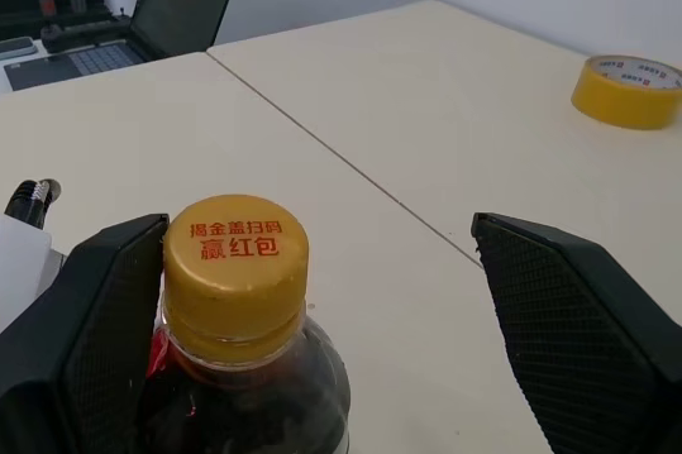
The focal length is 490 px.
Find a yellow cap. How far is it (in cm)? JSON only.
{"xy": [235, 251], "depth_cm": 9.1}
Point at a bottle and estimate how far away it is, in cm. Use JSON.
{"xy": [244, 406], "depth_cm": 10.4}
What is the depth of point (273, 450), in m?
0.107
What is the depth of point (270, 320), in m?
0.091
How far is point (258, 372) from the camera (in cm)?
10.2
